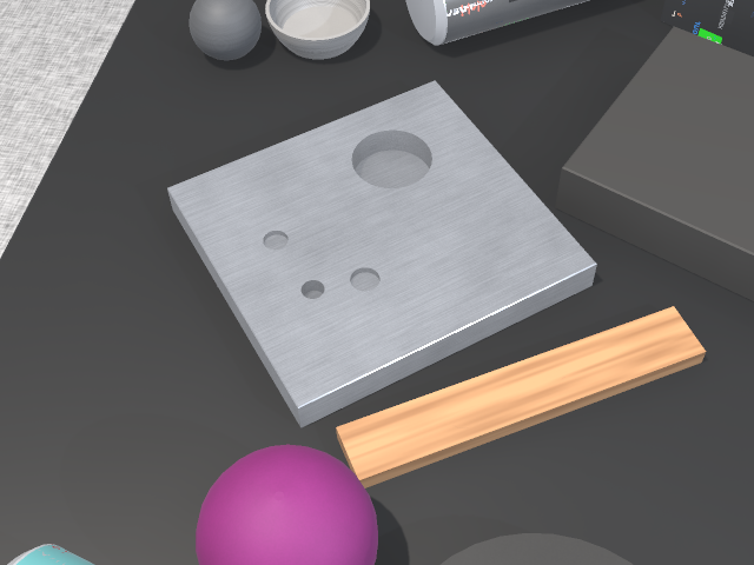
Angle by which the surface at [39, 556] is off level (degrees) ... 39
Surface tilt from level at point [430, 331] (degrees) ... 0
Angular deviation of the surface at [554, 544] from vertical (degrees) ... 90
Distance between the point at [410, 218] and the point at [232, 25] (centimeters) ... 16
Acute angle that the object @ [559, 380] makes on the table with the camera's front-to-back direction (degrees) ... 70
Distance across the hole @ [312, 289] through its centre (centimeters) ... 1
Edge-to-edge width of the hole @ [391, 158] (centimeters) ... 4
